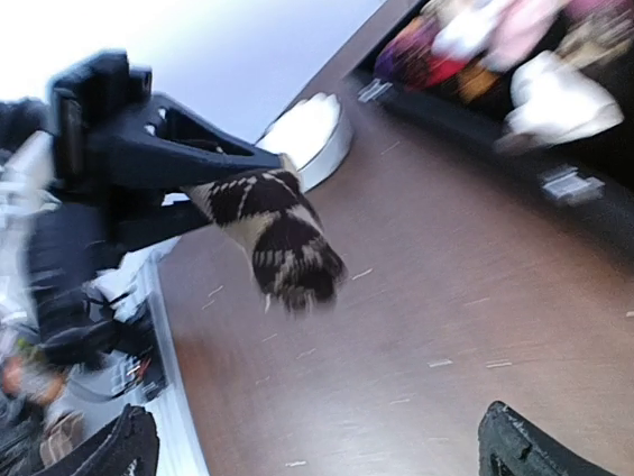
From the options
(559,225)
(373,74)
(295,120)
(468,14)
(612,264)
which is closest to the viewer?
(612,264)

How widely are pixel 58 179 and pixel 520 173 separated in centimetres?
29.3

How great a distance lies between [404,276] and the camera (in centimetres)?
33.7

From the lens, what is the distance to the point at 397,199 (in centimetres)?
38.3

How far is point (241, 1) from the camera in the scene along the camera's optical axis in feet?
1.785

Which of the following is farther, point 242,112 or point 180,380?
point 242,112

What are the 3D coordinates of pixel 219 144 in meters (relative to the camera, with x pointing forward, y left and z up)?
(0.172, 0.046, 0.044)

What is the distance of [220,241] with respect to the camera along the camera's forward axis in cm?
55.8

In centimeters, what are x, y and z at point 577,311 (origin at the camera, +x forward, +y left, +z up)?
(22.6, -18.7, -5.4)

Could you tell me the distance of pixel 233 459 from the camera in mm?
356

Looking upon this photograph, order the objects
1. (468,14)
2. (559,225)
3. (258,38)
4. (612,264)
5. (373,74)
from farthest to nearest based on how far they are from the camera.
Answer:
1. (258,38)
2. (373,74)
3. (468,14)
4. (559,225)
5. (612,264)

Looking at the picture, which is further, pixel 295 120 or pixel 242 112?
pixel 242 112

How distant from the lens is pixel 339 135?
0.446 meters

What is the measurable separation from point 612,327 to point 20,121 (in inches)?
14.37

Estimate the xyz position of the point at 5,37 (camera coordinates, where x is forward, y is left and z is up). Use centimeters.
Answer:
(38.8, 47.9, 30.5)

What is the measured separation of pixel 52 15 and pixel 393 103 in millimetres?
525

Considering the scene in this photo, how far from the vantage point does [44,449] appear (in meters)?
0.534

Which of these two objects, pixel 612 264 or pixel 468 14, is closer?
pixel 612 264

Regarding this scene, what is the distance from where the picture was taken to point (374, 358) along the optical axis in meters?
0.318

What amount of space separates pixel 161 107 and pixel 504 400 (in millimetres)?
284

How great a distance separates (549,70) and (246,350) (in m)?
0.408

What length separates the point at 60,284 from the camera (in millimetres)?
84

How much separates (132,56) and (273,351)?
0.494 m
